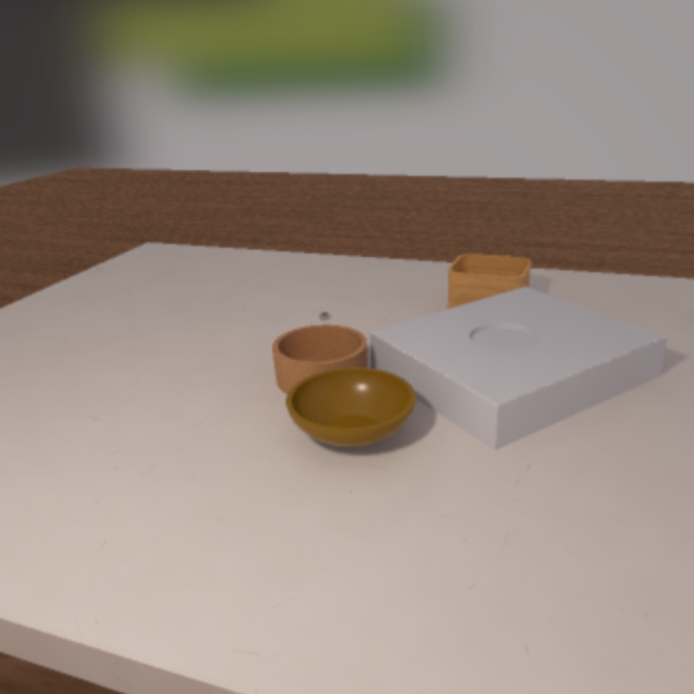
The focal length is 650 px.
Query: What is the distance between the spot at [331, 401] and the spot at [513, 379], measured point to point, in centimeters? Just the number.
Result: 13.1
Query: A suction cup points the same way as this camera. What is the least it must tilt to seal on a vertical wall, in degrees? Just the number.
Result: 25
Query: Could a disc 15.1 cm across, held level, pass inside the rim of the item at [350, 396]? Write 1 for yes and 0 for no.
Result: 0
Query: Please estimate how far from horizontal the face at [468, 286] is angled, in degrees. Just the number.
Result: 90
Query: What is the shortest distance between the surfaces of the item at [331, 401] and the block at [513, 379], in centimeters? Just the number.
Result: 2.1
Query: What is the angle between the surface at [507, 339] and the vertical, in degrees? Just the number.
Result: 89
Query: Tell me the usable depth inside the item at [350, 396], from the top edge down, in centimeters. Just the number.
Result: 2.6
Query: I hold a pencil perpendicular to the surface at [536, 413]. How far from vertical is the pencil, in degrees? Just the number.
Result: 90
